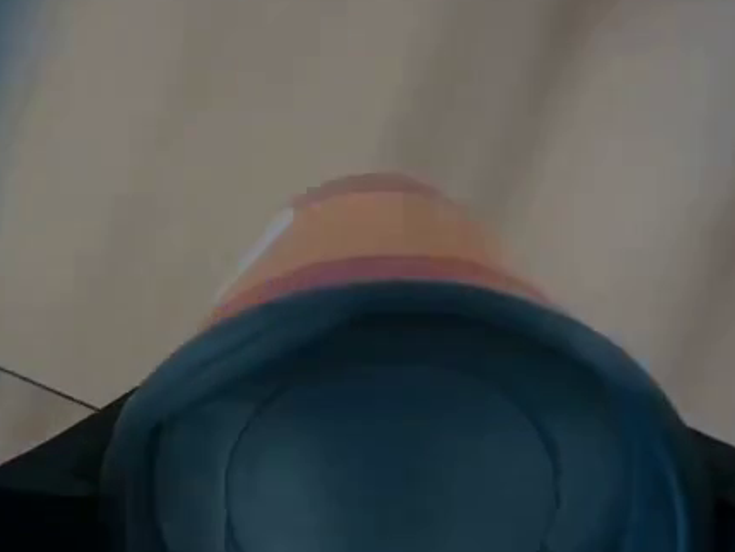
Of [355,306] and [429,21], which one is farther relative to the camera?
[429,21]

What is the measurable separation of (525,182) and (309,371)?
0.910ft

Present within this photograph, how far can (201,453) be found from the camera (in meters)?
0.07

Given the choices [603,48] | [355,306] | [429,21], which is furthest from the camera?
[603,48]

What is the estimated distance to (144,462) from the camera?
6.4 centimetres

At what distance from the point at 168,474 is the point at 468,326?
0.139 feet

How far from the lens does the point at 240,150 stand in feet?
0.91

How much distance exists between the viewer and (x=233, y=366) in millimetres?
66

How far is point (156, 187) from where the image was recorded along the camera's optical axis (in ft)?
0.91

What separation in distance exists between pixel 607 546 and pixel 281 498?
4.1 centimetres

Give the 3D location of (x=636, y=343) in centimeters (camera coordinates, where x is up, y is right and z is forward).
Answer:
(-3.8, 14.9, 32.1)

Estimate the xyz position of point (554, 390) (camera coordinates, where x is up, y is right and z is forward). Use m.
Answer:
(-0.014, 0.022, 0.067)

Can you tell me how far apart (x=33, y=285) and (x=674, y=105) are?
362mm

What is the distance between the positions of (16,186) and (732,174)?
1.272 ft

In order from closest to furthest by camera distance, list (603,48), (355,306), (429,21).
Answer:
1. (355,306)
2. (429,21)
3. (603,48)

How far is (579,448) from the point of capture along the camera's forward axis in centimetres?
6.8

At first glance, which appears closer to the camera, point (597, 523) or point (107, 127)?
point (597, 523)

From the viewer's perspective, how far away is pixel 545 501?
0.07 m

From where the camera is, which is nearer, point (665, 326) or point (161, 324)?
point (161, 324)

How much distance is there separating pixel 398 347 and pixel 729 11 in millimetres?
351

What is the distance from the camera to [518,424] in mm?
67

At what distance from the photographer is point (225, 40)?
278 mm

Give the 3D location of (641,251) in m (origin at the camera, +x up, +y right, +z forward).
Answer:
(0.014, 0.151, 0.320)
